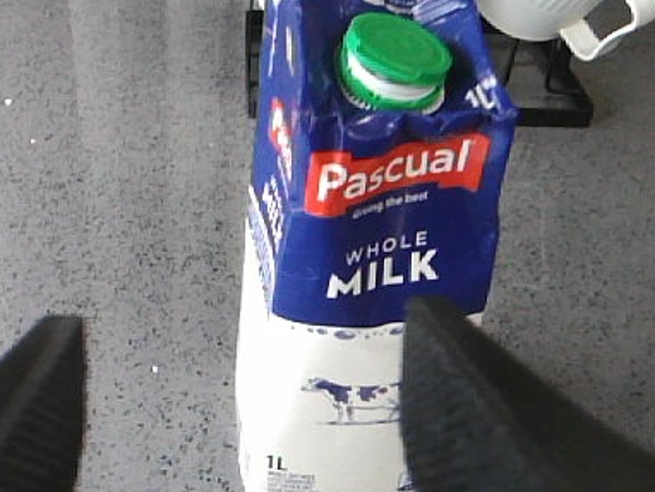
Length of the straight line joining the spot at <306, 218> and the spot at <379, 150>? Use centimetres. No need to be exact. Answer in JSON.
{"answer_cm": 3}
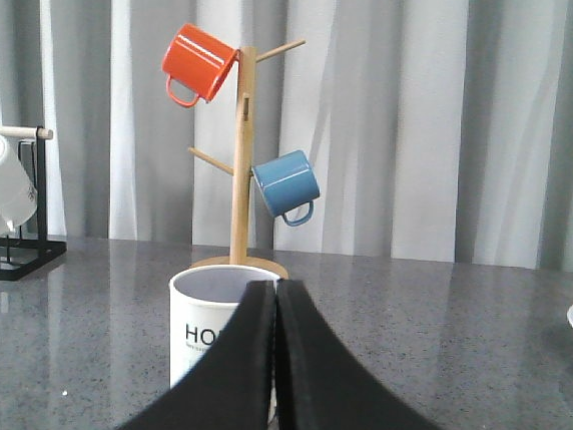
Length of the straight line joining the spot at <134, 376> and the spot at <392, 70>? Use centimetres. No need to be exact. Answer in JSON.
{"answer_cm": 55}
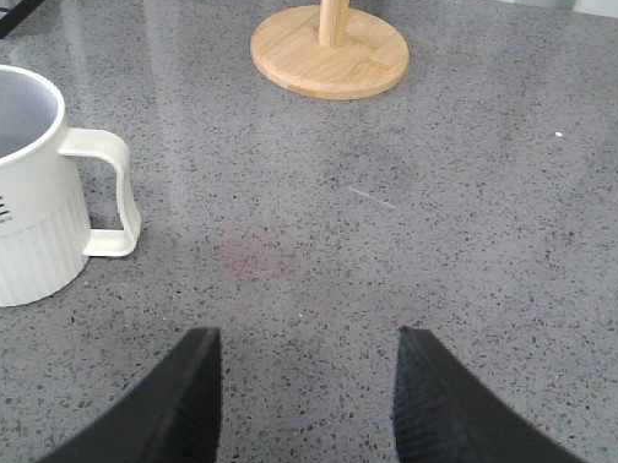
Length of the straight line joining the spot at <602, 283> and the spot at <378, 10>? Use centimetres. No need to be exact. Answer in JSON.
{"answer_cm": 33}
